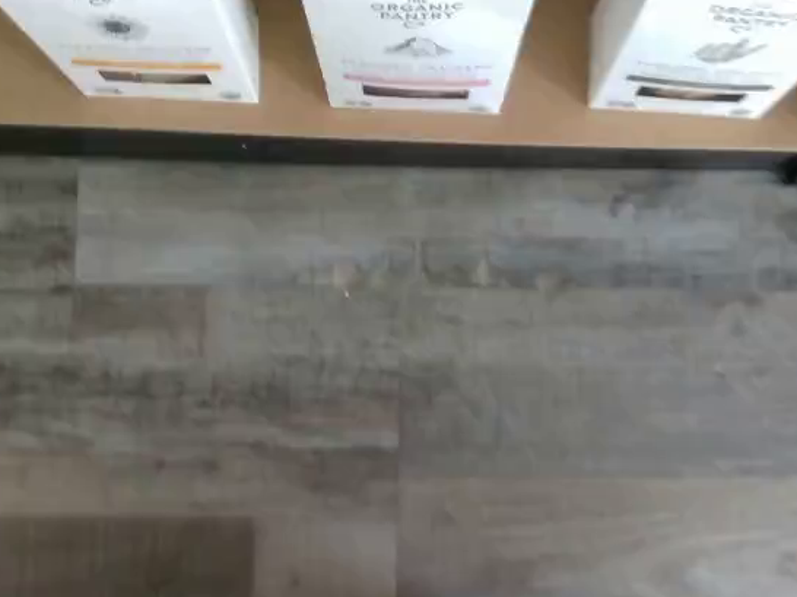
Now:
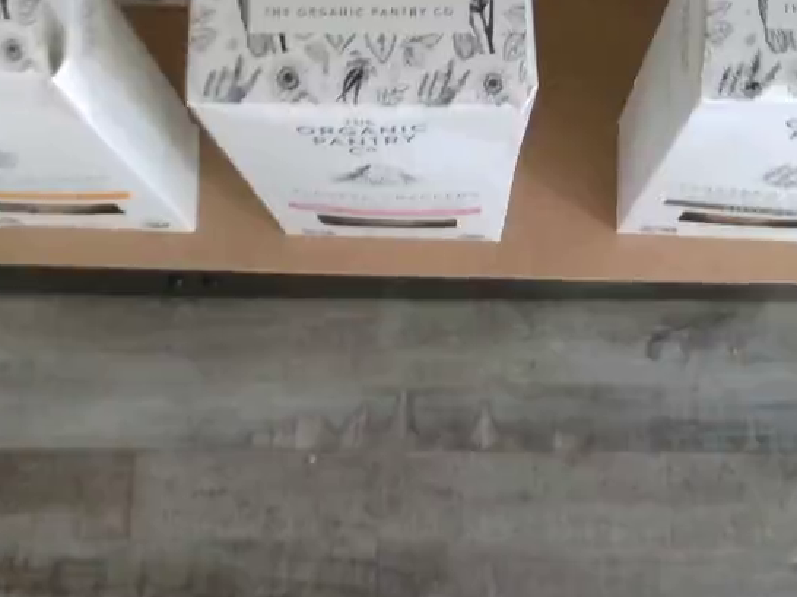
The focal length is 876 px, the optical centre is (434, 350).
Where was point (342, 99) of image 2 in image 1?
out of view
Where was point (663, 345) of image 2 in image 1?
[622, 206]
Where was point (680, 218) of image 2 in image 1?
[637, 93]
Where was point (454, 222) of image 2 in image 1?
[467, 94]
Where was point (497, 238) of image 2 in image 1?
[496, 111]
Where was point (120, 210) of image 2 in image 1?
[208, 81]
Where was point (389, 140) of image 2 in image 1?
[434, 16]
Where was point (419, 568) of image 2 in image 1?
[432, 377]
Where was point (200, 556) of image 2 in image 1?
[260, 369]
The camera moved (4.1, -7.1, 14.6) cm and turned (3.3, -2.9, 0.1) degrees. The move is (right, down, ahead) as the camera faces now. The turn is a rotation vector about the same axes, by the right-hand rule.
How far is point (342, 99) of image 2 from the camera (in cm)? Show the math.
In image 1: out of view, so can't triangulate
Depth by eye: about 30.8 cm
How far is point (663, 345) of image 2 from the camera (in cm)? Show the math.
In image 1: (622, 206)
Lens distortion: small
With the camera's turn undone = (622, 206) rotated by (-3.3, 2.9, -0.1) degrees = (667, 256)
Disparity in y = 256 - 345 = -89 px
Pixels from centre = 256 - 350 = -94 px
Depth = (focal length * move down - pixels from centre * move ahead) / disparity = (876 * (-7.1) - (-94) * 14.6) / (-89) = (-6219.6 - (-1372.4)) / (-89) = -4847.2 / (-89) = 54.5 cm
